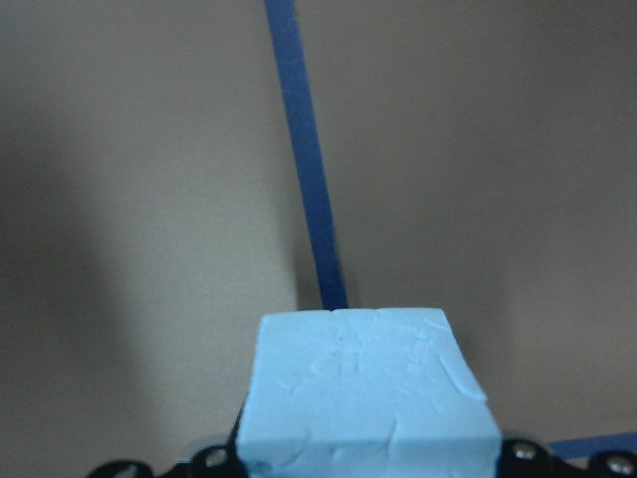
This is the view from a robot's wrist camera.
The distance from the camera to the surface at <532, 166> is 16.6 centimeters.
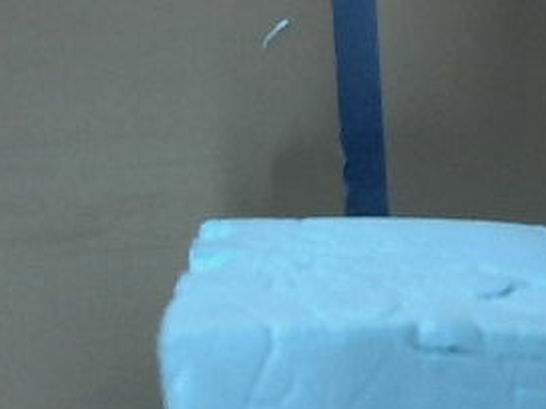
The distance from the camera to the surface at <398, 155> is 21.1 centimeters.
